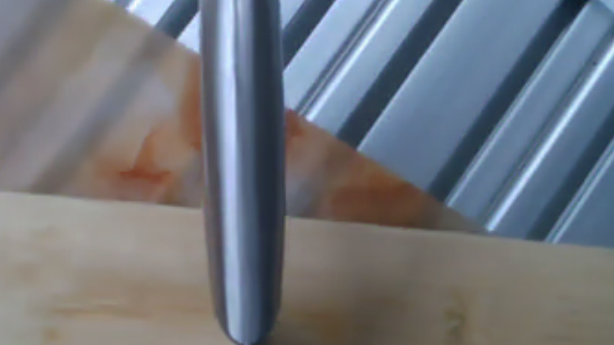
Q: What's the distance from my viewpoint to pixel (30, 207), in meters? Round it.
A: 0.28 meters.
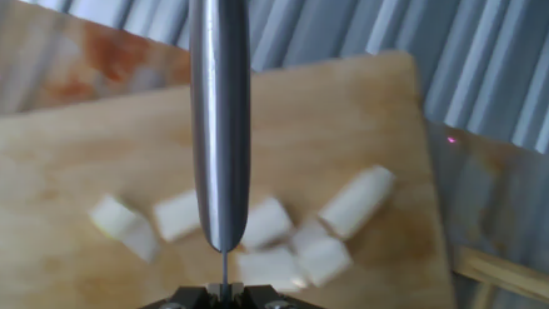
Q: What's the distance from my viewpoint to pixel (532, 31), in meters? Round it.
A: 0.46 meters.
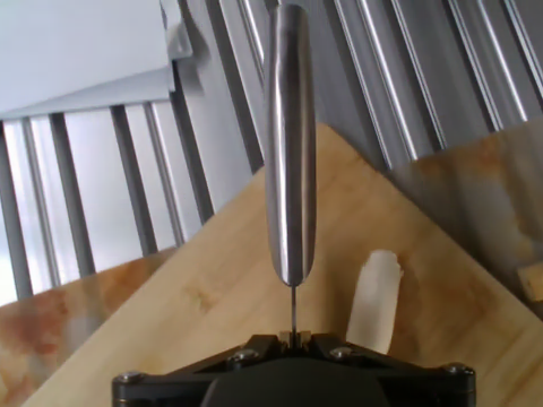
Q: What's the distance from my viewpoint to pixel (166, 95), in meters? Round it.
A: 0.35 meters.
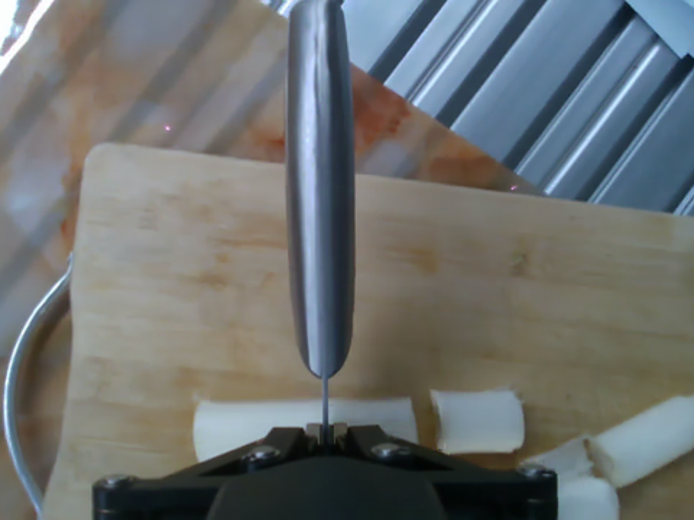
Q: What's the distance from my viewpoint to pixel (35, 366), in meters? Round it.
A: 0.31 meters.
